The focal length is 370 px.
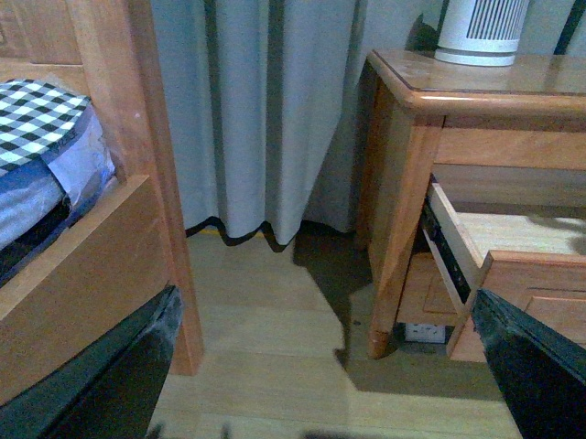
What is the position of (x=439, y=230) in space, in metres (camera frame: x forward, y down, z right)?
(0.451, 0.006, 0.181)

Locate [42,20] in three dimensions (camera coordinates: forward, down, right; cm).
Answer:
(37.5, -21.2, -25.9)

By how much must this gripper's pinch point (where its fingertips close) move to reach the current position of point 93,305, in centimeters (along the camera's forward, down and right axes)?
(24.7, 5.7, -20.0)

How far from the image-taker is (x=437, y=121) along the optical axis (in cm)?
45.7

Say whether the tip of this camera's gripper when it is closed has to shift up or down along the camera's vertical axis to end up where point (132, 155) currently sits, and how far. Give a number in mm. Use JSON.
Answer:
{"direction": "up", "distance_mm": 105}

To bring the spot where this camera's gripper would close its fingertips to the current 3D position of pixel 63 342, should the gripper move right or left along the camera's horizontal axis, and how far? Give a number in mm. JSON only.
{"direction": "left", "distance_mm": 204}

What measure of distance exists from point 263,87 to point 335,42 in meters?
0.18

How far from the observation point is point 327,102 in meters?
0.82

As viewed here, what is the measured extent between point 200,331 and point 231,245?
0.34m

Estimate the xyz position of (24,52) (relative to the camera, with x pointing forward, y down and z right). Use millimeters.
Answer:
(397, -189, -294)

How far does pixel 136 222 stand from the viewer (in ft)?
1.39

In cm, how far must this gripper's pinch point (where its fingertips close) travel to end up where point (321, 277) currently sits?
79.3

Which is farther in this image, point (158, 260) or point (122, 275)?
point (158, 260)

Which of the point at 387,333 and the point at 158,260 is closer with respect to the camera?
the point at 158,260

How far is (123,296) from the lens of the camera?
402 millimetres

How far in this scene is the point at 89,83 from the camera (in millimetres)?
387

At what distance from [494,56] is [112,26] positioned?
0.57 m

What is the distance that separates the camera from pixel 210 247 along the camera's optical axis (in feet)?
3.20

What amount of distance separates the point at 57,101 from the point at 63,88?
0.03 metres

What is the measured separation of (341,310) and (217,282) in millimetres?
295

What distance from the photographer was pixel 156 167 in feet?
1.46

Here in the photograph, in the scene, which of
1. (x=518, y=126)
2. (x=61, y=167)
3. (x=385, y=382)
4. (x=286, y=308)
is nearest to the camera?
(x=61, y=167)

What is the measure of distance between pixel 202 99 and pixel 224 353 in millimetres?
545

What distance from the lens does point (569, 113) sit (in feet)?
1.40

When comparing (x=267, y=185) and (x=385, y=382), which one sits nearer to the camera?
(x=385, y=382)

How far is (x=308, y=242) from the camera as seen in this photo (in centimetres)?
100.2

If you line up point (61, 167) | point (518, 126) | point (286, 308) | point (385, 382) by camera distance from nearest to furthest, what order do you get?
point (61, 167) → point (518, 126) → point (385, 382) → point (286, 308)
